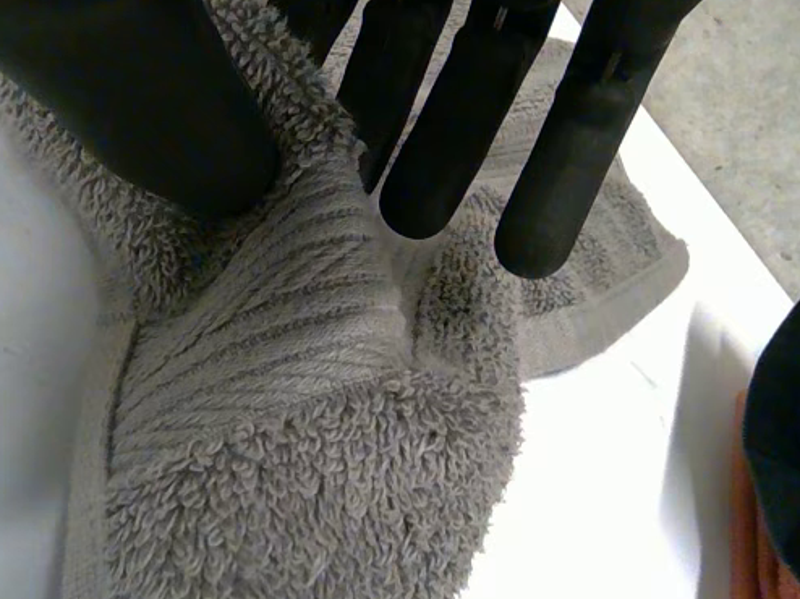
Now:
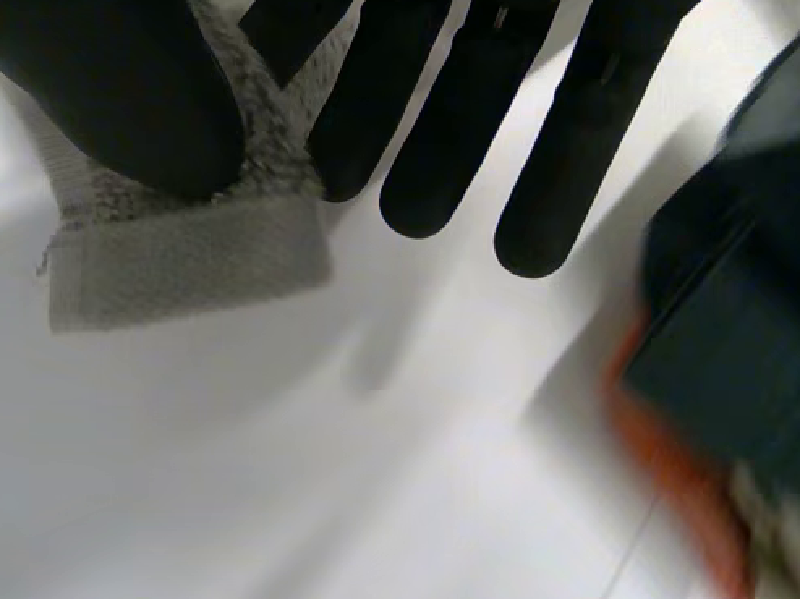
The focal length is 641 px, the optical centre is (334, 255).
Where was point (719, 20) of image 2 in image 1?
[684, 178]
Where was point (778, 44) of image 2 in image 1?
[730, 199]
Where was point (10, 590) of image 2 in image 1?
out of view
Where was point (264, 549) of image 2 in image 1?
out of view
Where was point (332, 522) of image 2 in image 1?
out of view
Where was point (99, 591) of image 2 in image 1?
out of view
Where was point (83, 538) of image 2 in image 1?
out of view
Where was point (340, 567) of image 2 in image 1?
out of view
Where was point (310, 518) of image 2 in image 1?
out of view
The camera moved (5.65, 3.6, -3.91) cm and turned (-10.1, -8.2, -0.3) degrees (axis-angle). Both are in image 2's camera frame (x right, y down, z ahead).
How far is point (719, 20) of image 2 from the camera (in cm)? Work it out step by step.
In image 1: (684, 178)
Lens distortion: small
Corrected for the turn = (684, 178) rotated by (10.1, 8.2, 0.3) degrees = (833, 48)
Shift in x = 833 − 719 = 114 px
Pixels from centre = 833 − 334 = 499 px
Depth = (focal length × move right − pixels from centre × move ahead) / shift = (641 × 5.65 − 499 × (-3.91)) / 114 = (3621.65 − (-1951.09)) / 114 = 5572.74 / 114 = 48.9 cm
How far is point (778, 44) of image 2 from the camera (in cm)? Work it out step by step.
In image 1: (730, 199)
Lens distortion: small
Corrected for the turn = (730, 199) rotated by (10.1, 8.2, 0.3) degrees = (888, 72)
Shift in x = 888 − 778 = 110 px
Pixels from centre = 888 − 334 = 554 px
Depth = (focal length × move right − pixels from centre × move ahead) / shift = (641 × 5.65 − 554 × (-3.91)) / 110 = (3621.65 − (-2166.14)) / 110 = 5787.79 / 110 = 52.6 cm
